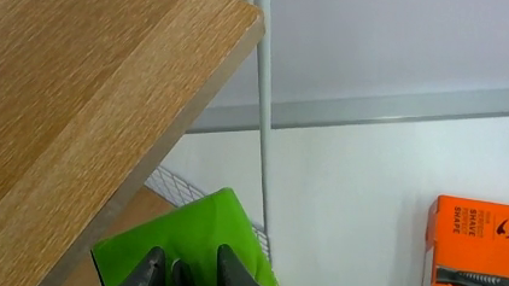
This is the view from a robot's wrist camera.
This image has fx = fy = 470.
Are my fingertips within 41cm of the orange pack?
yes
